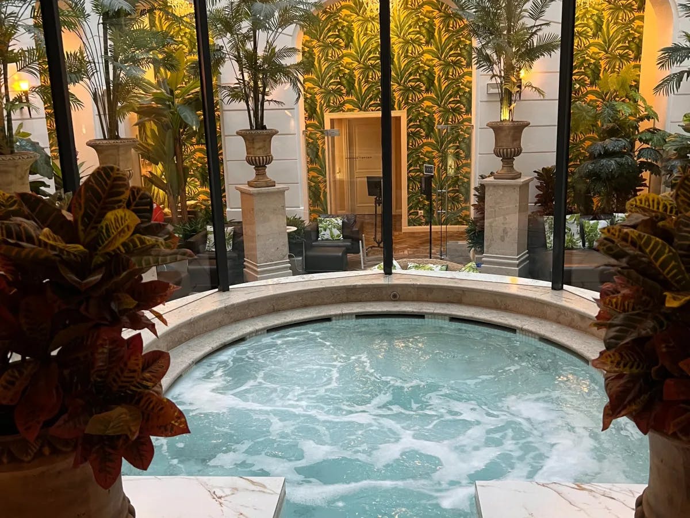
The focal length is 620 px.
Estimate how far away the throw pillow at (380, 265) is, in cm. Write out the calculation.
Edges: (368, 270), (402, 269)
Actual span ≈ 35.4 cm
Apparent span = √((402 - 368)² + (270 - 269)²) = 34 px
Depth = focal length × actual span / apparent span = 620 × 35.4 / 34 = 645.5 cm
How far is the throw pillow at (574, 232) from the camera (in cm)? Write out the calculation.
Edges: (573, 214), (573, 249)
Actual span ≈ 32.3 cm
Apparent span = 249 - 214 = 35 px
Depth = focal length × actual span / apparent span = 620 × 32.3 / 35 = 572.2 cm
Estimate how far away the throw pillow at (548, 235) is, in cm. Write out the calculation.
Edges: (548, 216), (548, 249)
Actual span ≈ 32.1 cm
Apparent span = 249 - 216 = 33 px
Depth = focal length × actual span / apparent span = 620 × 32.1 / 33 = 603.1 cm
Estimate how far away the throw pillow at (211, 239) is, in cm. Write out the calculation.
Edges: (206, 238), (233, 238)
Actual span ≈ 26.3 cm
Apparent span = 233 - 206 = 27 px
Depth = focal length × actual span / apparent span = 620 × 26.3 / 27 = 603.9 cm
